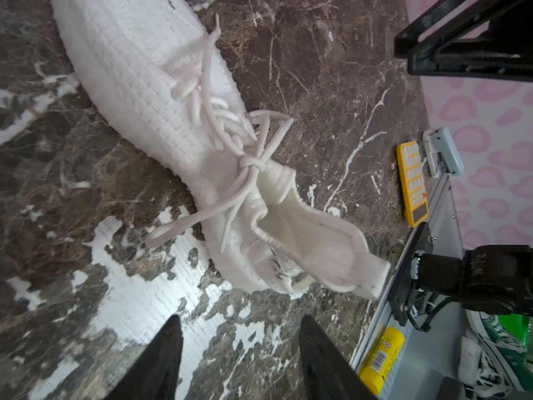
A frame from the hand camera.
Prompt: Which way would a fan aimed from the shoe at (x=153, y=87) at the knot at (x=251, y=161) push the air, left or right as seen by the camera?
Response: right

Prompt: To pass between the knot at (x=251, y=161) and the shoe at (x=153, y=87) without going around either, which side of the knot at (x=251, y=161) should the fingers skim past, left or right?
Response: left

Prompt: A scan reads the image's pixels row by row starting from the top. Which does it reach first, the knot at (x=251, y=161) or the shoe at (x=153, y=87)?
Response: the shoe

